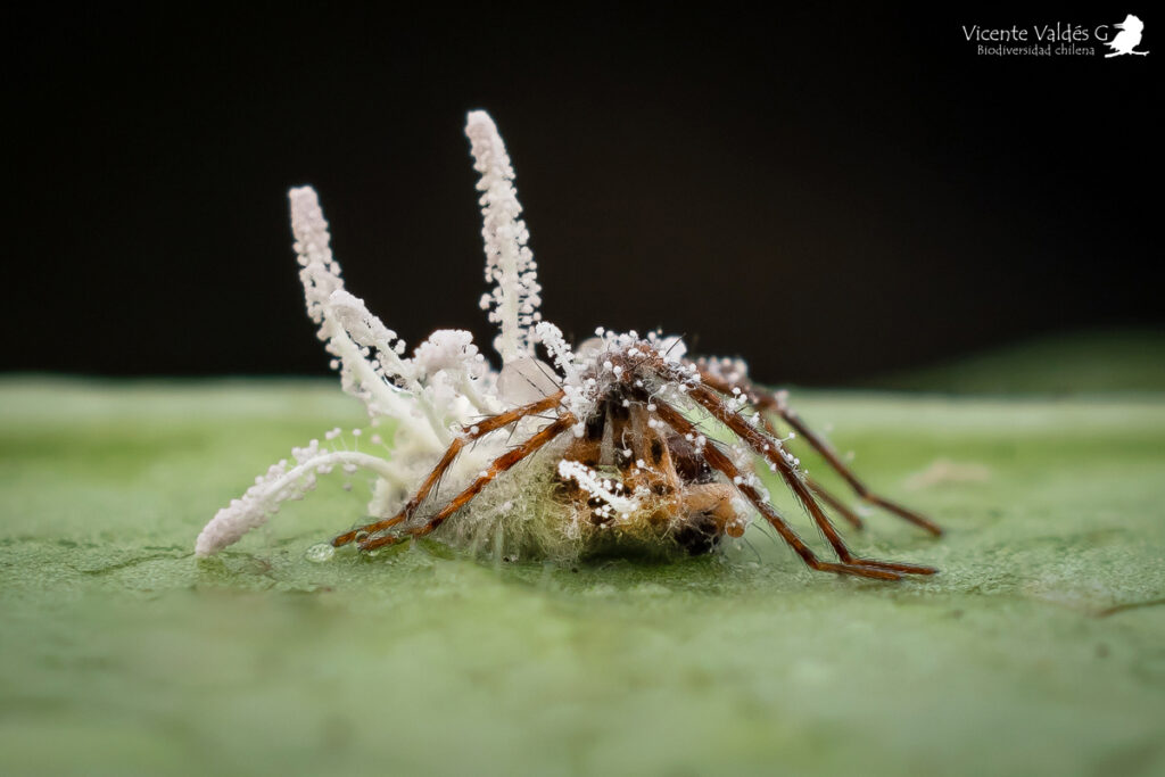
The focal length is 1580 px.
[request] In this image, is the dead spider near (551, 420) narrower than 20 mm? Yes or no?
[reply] yes
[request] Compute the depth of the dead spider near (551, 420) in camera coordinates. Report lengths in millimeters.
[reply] 29 mm
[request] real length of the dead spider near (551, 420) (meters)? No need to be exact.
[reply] 0.01 m
